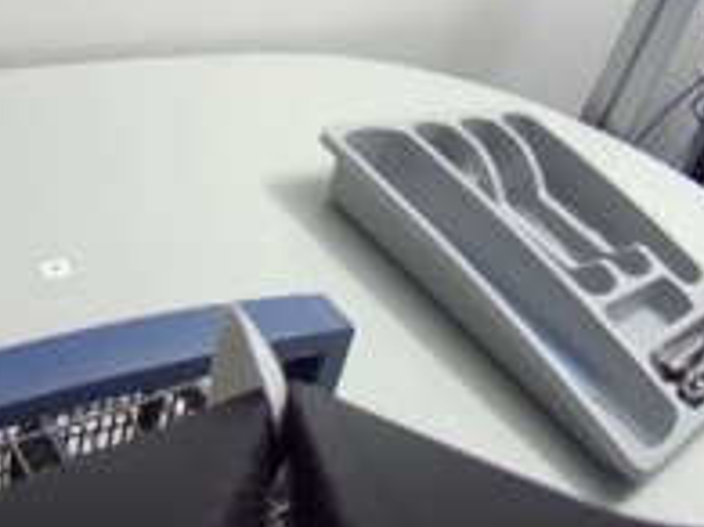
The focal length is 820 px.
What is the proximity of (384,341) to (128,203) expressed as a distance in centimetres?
21.1

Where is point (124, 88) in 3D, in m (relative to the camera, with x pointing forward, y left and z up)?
(0.712, 0.207, 0.159)

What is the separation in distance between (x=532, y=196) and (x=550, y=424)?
0.917ft

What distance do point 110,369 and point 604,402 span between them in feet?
1.568

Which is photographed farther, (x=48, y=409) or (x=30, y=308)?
(x=30, y=308)

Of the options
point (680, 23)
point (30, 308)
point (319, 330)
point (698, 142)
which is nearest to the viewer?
point (319, 330)

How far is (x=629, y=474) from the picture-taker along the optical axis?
49.7cm

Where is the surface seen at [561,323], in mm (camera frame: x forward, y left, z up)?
(611, -160, -47)

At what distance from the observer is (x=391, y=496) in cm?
6.4

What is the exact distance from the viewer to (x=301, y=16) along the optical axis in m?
0.898

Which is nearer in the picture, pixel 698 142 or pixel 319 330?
pixel 319 330

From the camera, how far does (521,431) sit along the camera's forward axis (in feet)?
1.753

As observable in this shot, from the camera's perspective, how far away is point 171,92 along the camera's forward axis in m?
0.736

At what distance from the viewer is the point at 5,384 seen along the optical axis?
6.35 inches

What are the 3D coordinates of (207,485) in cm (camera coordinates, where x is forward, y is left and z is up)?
(6.7, 1.2, -1.9)

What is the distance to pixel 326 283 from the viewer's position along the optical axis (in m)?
0.590

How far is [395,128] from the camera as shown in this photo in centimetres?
69.1

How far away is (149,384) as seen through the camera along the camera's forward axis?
185mm

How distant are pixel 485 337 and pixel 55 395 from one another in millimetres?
445

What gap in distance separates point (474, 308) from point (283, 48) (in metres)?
0.469

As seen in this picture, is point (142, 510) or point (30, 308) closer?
point (142, 510)

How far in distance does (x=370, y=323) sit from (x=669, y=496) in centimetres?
24.7

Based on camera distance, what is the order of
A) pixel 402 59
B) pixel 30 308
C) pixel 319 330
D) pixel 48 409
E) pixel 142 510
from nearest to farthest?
pixel 142 510, pixel 48 409, pixel 319 330, pixel 30 308, pixel 402 59
